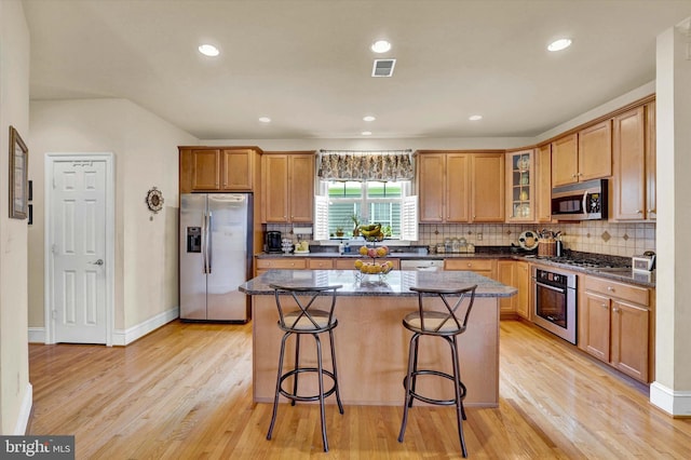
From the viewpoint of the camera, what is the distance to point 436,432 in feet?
7.39

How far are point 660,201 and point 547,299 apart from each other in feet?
6.17

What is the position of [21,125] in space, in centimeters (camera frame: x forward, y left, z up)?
(223, 205, 66)

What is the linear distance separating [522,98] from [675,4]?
1.61 m

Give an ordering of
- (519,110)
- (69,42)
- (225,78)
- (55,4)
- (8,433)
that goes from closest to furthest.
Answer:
1. (8,433)
2. (55,4)
3. (69,42)
4. (225,78)
5. (519,110)

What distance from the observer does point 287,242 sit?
539cm

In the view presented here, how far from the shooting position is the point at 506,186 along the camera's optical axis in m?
5.16

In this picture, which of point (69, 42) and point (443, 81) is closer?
point (69, 42)

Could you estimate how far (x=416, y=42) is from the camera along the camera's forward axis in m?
2.64

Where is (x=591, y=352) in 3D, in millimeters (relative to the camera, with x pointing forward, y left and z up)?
(3402, -2374, -1185)

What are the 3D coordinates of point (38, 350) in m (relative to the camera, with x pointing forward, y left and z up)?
(3.68, 3.21, -1.26)

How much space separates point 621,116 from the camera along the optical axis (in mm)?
3316

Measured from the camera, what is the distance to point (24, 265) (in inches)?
92.5

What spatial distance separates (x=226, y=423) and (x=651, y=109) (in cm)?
415

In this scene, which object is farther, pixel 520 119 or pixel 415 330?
pixel 520 119

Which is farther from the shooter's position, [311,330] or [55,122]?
[55,122]

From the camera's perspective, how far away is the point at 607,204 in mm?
3557

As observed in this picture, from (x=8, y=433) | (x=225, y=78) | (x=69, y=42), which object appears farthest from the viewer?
(x=225, y=78)

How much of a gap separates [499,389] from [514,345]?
1390 millimetres

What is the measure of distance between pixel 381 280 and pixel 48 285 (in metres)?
3.69

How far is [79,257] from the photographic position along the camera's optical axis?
385cm

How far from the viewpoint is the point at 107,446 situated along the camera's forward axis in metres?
2.11

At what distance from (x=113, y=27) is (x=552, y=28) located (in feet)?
10.1
